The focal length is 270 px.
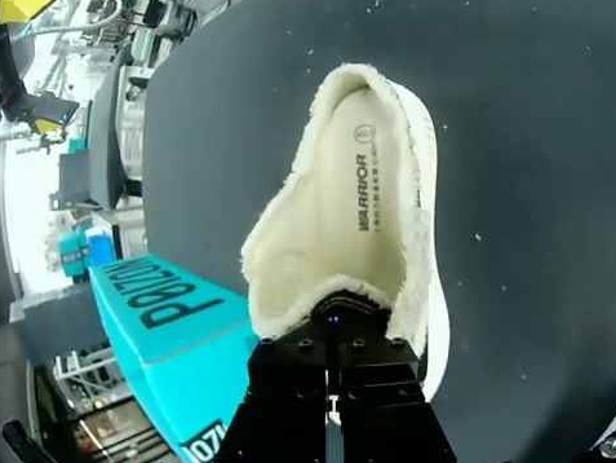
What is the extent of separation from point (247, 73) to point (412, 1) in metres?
0.193

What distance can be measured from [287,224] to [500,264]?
141mm

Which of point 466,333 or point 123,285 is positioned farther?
point 123,285

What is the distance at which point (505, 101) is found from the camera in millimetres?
127

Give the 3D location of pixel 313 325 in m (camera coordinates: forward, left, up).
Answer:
(0.104, -0.002, -0.037)

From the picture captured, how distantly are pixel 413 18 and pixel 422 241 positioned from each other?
17.7 centimetres

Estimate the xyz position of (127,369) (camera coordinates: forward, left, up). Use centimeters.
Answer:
(47.0, 42.4, -32.0)

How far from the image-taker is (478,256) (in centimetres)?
15.8

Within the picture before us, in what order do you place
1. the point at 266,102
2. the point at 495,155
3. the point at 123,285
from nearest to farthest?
the point at 495,155 < the point at 266,102 < the point at 123,285

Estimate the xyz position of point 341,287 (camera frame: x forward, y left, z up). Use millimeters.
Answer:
(120, -15, -25)

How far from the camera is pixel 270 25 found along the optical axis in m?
0.236

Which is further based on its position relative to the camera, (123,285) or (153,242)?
(153,242)

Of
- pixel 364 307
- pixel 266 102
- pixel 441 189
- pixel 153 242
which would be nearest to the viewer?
pixel 364 307

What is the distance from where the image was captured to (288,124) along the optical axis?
0.240m

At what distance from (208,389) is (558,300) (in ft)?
1.023

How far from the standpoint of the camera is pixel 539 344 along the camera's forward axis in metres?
0.133

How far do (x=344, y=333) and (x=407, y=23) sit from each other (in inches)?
8.37

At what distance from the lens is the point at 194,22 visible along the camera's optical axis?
4.774 feet

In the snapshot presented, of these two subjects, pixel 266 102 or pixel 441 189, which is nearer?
pixel 441 189

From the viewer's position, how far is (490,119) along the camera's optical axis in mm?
137

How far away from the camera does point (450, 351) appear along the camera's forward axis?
17.9 cm

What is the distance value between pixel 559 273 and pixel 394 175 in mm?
134

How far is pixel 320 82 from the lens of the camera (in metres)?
0.210
